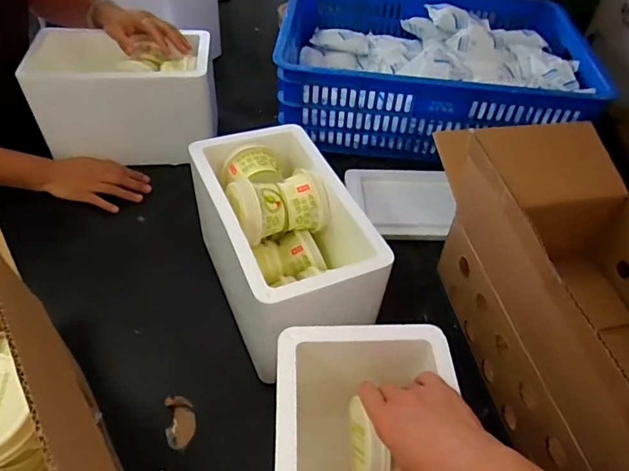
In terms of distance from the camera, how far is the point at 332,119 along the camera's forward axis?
885 millimetres

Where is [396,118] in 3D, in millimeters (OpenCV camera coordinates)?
(151, -215, 871)

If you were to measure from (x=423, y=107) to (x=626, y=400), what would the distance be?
24.17 inches

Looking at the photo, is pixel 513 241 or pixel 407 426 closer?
pixel 407 426

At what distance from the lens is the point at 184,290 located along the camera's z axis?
27.36 inches

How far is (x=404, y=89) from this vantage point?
0.82m

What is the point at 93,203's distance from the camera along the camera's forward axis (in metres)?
0.79

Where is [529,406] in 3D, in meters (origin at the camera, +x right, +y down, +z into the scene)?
(0.234, 0.186, 0.513)

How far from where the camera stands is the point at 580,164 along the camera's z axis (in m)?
0.73

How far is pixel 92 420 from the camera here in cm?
43.7

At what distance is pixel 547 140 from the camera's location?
761 mm

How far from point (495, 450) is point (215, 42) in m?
1.04

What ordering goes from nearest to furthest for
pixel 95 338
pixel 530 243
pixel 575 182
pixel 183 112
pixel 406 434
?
pixel 406 434, pixel 530 243, pixel 95 338, pixel 575 182, pixel 183 112

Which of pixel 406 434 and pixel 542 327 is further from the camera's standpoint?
pixel 542 327

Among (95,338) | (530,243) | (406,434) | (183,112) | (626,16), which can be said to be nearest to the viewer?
(406,434)

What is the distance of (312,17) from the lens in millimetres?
1104

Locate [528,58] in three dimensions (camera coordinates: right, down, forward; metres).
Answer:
(0.428, -0.353, 0.937)

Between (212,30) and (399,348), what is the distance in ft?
2.92

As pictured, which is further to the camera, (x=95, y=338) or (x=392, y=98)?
(x=392, y=98)

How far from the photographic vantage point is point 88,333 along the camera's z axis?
0.67 m

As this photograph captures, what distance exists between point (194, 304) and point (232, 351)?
3.82 inches

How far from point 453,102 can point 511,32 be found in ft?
1.21

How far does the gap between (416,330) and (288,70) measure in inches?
21.08
